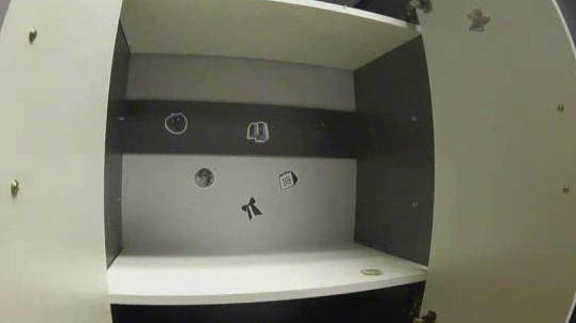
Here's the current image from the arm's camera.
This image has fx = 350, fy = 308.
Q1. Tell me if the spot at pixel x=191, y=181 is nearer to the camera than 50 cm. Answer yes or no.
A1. No.

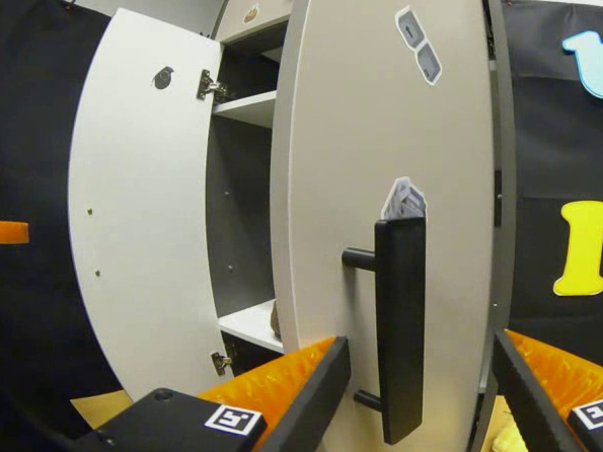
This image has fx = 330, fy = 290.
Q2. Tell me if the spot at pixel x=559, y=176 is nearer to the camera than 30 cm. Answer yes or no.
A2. No.

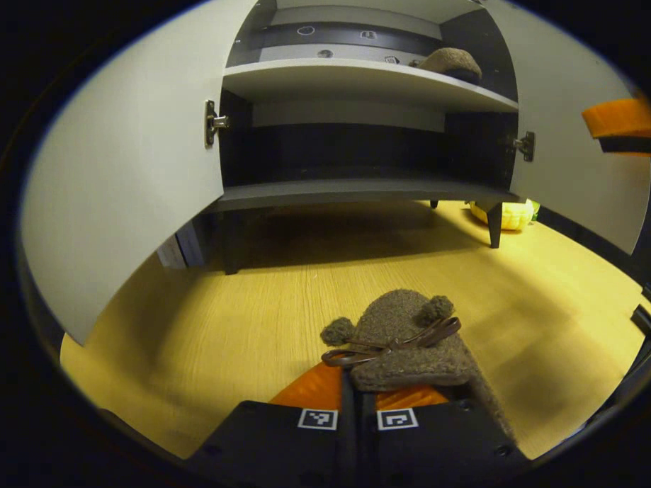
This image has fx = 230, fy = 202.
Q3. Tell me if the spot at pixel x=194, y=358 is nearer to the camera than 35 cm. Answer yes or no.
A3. Yes.

